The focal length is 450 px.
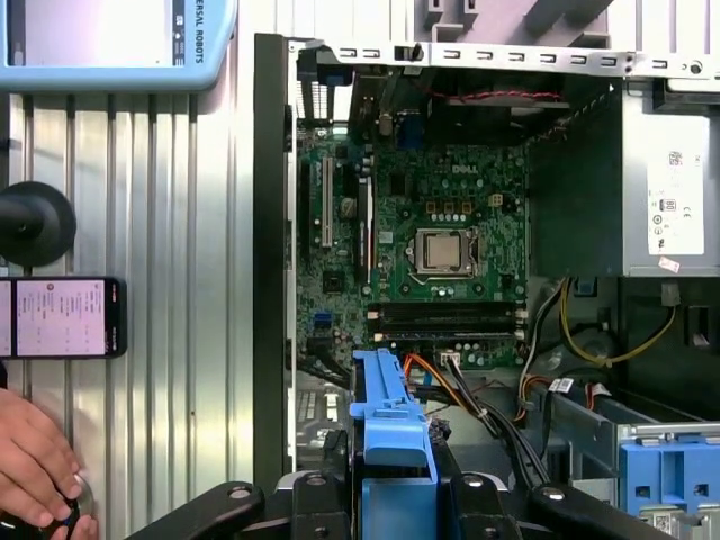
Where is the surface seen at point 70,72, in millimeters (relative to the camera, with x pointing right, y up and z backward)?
(-265, 188, -406)

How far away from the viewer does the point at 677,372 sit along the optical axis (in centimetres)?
38.6

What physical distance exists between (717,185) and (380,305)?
27.9cm

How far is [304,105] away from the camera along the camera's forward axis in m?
0.392

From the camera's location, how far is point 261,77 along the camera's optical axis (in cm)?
28.2

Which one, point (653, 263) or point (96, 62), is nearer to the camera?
point (653, 263)

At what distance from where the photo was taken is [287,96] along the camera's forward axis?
28.7 centimetres

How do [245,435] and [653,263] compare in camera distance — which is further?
[245,435]

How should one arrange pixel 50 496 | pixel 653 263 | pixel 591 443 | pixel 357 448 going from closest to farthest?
pixel 357 448 → pixel 653 263 → pixel 591 443 → pixel 50 496

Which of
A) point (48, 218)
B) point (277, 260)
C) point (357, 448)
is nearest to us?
point (357, 448)

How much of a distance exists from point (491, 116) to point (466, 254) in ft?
0.495

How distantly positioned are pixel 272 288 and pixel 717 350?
322 millimetres

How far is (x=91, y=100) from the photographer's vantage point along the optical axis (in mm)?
440

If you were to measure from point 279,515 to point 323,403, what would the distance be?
0.293 m

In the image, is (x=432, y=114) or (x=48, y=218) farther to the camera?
(x=48, y=218)

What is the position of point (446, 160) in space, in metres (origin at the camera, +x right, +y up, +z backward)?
(0.088, 0.117, -0.448)

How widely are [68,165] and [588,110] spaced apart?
1.579 ft

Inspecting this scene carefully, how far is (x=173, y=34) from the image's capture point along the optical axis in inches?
16.15

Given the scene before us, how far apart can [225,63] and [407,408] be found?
41.8cm

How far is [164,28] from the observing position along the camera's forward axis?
0.411m

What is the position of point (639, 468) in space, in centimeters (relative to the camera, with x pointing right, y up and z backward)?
(19.3, -13.2, -30.2)

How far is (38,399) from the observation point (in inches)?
17.17

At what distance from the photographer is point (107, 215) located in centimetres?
44.1
